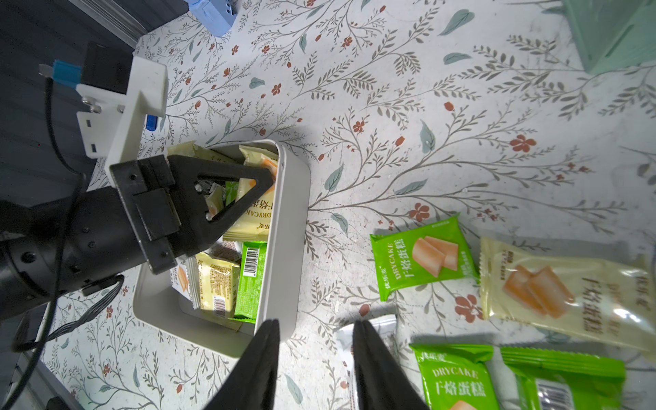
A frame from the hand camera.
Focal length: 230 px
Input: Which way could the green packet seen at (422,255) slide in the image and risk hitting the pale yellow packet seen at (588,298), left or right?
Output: right
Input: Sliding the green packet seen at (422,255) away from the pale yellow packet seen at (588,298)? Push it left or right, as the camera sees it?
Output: left
